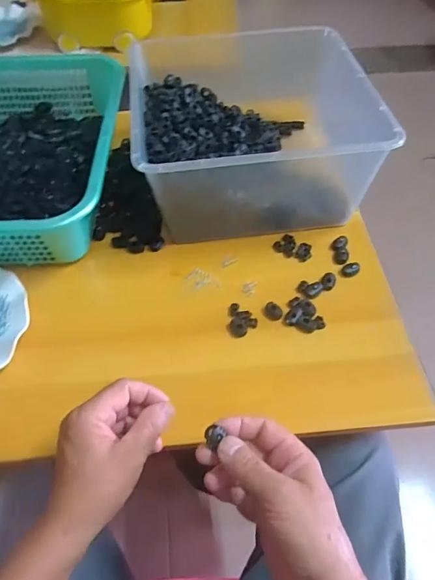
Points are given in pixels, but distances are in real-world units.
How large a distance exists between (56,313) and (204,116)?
0.336 metres

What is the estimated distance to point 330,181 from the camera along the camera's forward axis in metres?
0.651

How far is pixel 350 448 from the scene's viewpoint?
1.517ft

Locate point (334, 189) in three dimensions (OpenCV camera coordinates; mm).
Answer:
(166, -143, 637)

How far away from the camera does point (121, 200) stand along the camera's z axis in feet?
2.088

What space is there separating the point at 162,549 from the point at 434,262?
123.0 centimetres

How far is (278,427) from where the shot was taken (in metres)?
0.360

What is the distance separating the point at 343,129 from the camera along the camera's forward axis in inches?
24.05

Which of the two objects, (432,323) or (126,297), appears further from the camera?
(432,323)

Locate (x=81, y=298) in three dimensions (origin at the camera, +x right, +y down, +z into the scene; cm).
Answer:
(-16.7, 1.1, 54.9)

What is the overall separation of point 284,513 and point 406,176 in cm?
143.6

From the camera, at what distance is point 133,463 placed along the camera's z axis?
0.352 m

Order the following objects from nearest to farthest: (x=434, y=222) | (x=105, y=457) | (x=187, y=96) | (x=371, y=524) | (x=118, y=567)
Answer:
1. (x=105, y=457)
2. (x=371, y=524)
3. (x=118, y=567)
4. (x=187, y=96)
5. (x=434, y=222)

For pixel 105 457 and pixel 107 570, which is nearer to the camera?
pixel 105 457

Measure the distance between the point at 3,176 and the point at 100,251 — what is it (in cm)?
17.7

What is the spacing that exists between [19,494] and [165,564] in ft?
1.478

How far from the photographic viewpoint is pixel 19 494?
0.468 metres

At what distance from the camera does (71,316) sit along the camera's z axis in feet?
1.780

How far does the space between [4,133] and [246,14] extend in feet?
6.358

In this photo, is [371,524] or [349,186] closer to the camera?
[371,524]

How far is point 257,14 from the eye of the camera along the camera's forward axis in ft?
7.178

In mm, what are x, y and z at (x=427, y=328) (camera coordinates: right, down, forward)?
(729, 135, 1557)

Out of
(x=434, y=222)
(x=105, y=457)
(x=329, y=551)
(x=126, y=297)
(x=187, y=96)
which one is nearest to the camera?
(x=329, y=551)
